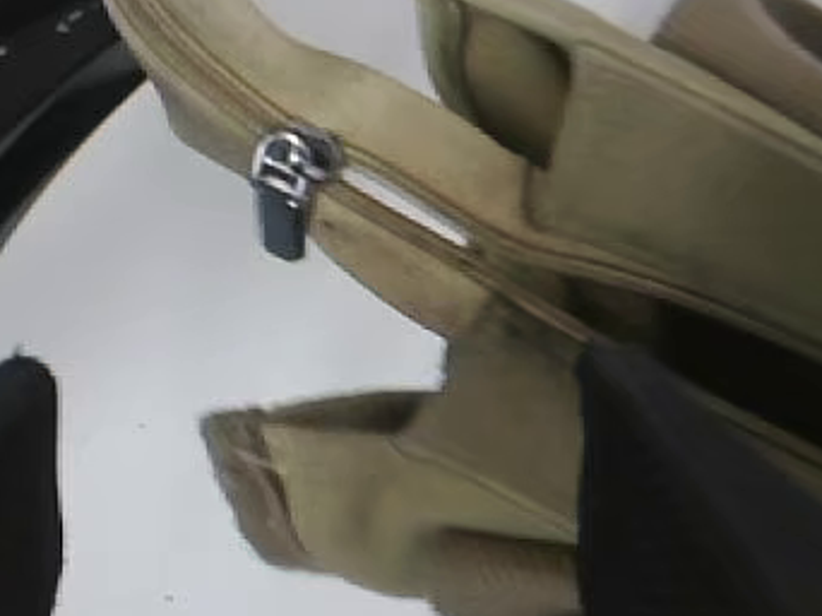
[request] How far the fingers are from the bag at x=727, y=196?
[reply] 6.4 cm
